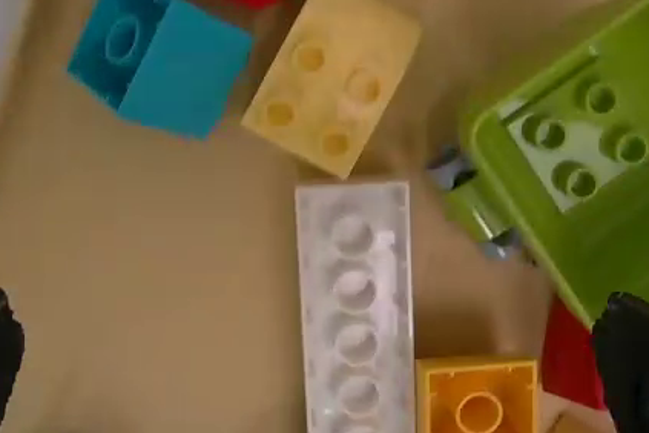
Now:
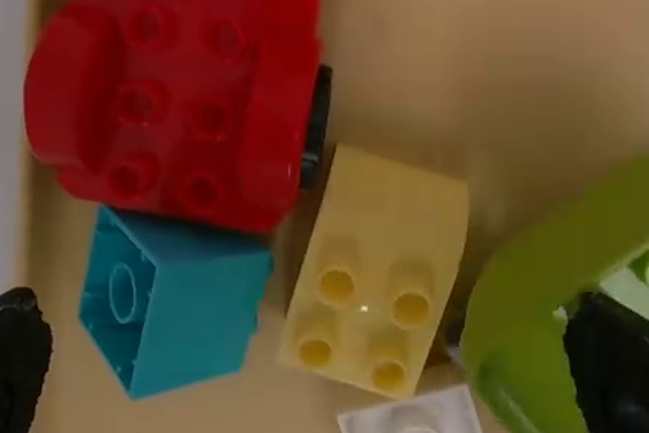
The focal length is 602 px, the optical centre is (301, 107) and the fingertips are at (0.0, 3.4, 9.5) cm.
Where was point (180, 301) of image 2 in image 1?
[179, 41]
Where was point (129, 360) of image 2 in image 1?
[123, 84]
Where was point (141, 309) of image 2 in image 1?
[145, 41]
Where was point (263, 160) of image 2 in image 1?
out of view
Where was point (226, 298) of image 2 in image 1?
[212, 61]
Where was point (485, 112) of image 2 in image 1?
out of view
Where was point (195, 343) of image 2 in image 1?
[181, 86]
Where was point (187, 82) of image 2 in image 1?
out of view
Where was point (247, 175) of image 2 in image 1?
out of view
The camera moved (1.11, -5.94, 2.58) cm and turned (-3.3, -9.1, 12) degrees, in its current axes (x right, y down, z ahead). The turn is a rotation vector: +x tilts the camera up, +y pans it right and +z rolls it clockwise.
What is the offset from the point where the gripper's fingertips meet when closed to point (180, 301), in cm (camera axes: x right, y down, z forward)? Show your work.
Same point in image 1: (179, 41)
Lens distortion: small
With the camera's turn undone = (179, 41) rotated by (3.3, 9.1, -12) degrees = (261, 24)
Disparity in y = 24 - 301 = -277 px
Pixels from centre = 24 - 107 = -83 px
Depth = (focal length * move down - pixels from centre * move ahead) / disparity = (602 * (-5.94) - (-83) * 2.58) / (-277) = (-3575.88 - (-214.14)) / (-277) = -3361.74 / (-277) = 12.1 cm
Right of the camera = (x - centre x) * depth / focal length = (180 - 301) * 12.1 / 602 = -2.4 cm
Down from the camera = (y - centre y) * depth / focal length = (301 - 107) * 12.1 / 602 = 3.9 cm
Offset = (right, down, depth) - fingertips = (-2.4, 3.9, 12.1) - (0.0, 3.4, 9.5) = (-2.4, 0.5, 2.6) cm
If I closed now, would that point be between the fingertips? no
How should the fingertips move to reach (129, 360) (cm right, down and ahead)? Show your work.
Same point in image 1: (123, 84)
Lens distortion: small
With the camera's turn undone = (123, 84) rotated by (3.3, 9.1, -12) degrees = (218, 77)
Disparity in y = 77 - 360 = -283 px
Pixels from centre = 77 - 107 = -30 px
Depth = (focal length * move down - pixels from centre * move ahead) / disparity = (602 * (-5.94) - (-30) * 2.58) / (-283) = (-3575.88 - (-77.4)) / (-283) = -3498.48 / (-283) = 12.4 cm
Right of the camera = (x - centre x) * depth / focal length = (129 - 301) * 12.4 / 602 = -3.5 cm
Down from the camera = (y - centre y) * depth / focal length = (360 - 107) * 12.4 / 602 = 5.2 cm
Offset = (right, down, depth) - fingertips = (-3.5, 5.2, 12.4) - (0.0, 3.4, 9.5) = (-3.5, 1.8, 2.9) cm
If I closed now, would that point be between the fingertips? no
